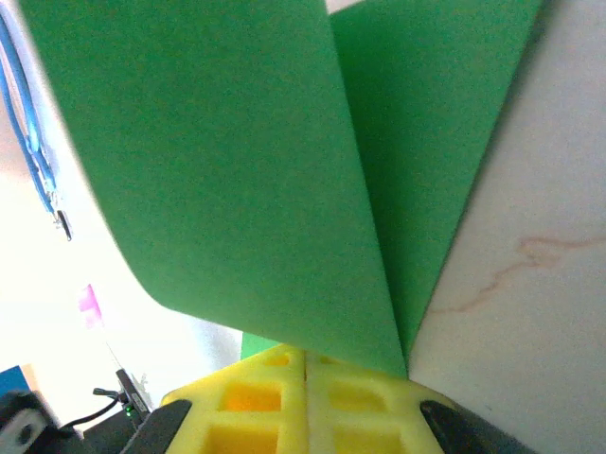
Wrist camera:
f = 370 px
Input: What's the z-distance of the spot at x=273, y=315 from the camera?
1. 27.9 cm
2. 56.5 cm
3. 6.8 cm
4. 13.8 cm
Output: 3
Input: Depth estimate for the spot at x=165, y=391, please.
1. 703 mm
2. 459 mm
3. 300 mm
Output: 3
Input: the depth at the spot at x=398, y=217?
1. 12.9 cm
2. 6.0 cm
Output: 2
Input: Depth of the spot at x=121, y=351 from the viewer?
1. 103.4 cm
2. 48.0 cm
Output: 2
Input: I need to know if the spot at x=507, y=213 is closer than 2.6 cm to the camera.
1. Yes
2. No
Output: 2
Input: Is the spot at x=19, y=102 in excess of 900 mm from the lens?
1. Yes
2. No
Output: 2
